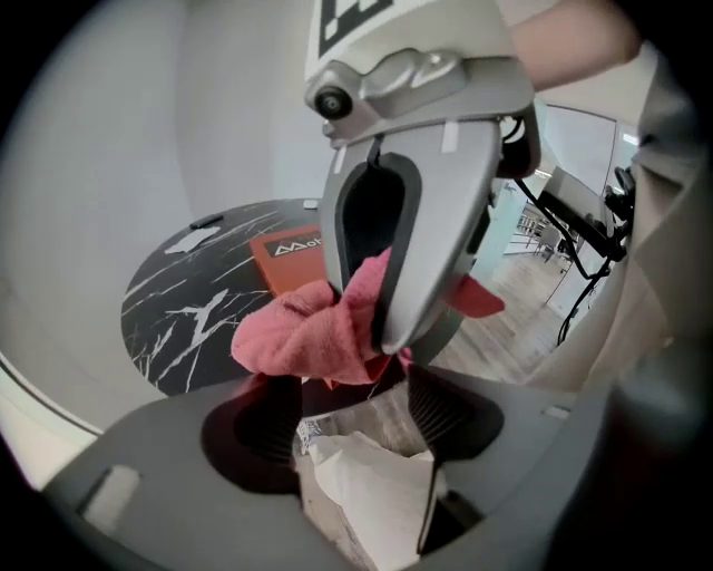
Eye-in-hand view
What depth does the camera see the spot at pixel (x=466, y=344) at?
It's about 111.4 centimeters away.
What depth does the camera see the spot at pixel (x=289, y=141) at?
It's about 64.7 centimeters away.
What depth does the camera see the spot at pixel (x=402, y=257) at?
It's about 7.9 centimeters away.
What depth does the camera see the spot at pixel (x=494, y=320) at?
It's about 131.7 centimeters away.
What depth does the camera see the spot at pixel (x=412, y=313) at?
It's about 7.7 centimeters away.
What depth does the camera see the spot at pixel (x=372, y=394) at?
It's about 12.1 centimeters away.
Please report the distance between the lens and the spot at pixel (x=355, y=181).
I'd estimate 9.7 centimeters.
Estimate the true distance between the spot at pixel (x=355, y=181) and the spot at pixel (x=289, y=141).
approx 91.5 centimeters
